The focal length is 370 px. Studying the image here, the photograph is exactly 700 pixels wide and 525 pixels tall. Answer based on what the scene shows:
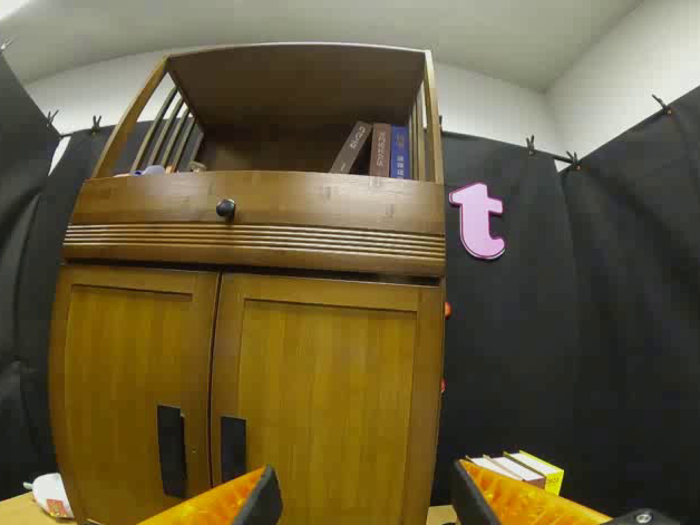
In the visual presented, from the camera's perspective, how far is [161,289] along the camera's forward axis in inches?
16.99

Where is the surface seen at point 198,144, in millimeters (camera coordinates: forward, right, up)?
(894, -421, 386)

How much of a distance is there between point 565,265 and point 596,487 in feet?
2.69

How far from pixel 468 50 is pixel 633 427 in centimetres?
247.4

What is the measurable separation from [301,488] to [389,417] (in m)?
0.16

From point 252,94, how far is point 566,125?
76.08 inches

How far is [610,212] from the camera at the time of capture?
3.163ft

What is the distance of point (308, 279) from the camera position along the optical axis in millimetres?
437

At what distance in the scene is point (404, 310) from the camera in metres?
0.42

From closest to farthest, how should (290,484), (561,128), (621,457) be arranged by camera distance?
(290,484) → (621,457) → (561,128)

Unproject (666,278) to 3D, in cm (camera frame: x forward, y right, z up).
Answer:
(71.8, 89.1, -1.4)

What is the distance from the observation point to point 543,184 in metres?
1.14

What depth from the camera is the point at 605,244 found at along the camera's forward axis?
37.75 inches

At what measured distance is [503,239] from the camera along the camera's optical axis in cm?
105.1

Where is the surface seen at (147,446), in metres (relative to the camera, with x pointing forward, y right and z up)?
(0.364, -0.279, -0.270)

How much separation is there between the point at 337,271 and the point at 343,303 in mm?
49

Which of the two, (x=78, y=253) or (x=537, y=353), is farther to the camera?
(x=537, y=353)

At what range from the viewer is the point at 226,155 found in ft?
2.99

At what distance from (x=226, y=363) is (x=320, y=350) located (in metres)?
0.12

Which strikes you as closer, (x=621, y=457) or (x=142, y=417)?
(x=142, y=417)

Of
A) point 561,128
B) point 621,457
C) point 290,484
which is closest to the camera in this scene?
point 290,484

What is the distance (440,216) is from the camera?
475 mm
